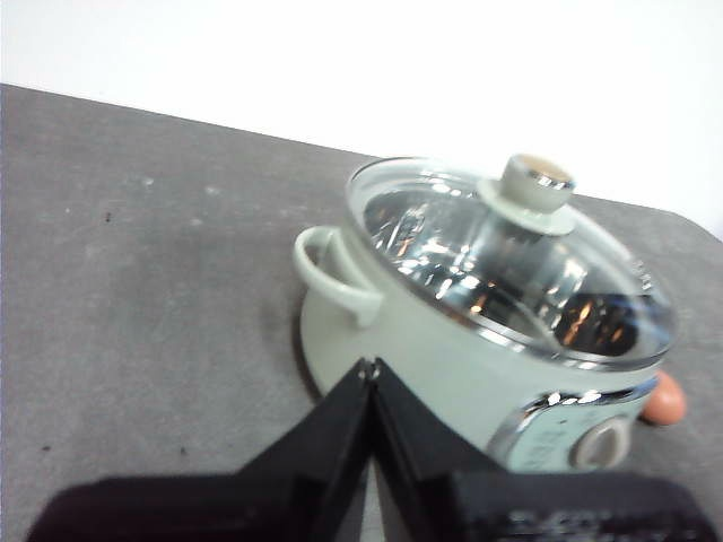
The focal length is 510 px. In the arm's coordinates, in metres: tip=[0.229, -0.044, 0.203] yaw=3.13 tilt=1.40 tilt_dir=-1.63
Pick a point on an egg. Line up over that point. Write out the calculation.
Egg: at (664, 399)
Spot straight below the gripper: below the image
Error right in the image ≈ 0.319 m
Error up in the image ≈ 0.244 m
Image right, in the arm's axes = (cos(yaw), sin(yaw)) = (cos(3.13), sin(3.13)) = (-1.000, 0.012)
Image up, in the arm's axes = (-sin(yaw), cos(yaw)) = (-0.012, -1.000)
Move = error right × image right + error up × image up = 0.319 × (-1.000, 0.012) + 0.244 × (-0.012, -1.000) = (-0.322, -0.240) m
Target = tip + move = (0.229, -0.044) + (-0.322, -0.240) = (-0.093, -0.284) m
Distance to move = √((-0.322)² + (-0.240)²) = 0.402 m
Lined up to begin with (within 0.02 m)? 0.402 ≥ 0.02, so no
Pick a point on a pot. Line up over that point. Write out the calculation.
Pot: at (452, 361)
Spot straight below the gripper: below the image
Error right in the image ≈ 0.069 m
Error up in the image ≈ 0.120 m
Image right, in the arm's axes = (cos(yaw), sin(yaw)) = (cos(3.13), sin(3.13)) = (-1.000, 0.012)
Image up, in the arm's axes = (-sin(yaw), cos(yaw)) = (-0.012, -1.000)
Move = error right × image right + error up × image up = 0.069 × (-1.000, 0.012) + 0.120 × (-0.012, -1.000) = (-0.070, -0.119) m
Target = tip + move = (0.229, -0.044) + (-0.070, -0.119) = (0.159, -0.163) m
Distance to move = √((-0.070)² + (-0.119)²) = 0.138 m
Lined up to begin with (within 0.02 m)? 0.138 ≥ 0.02, so no
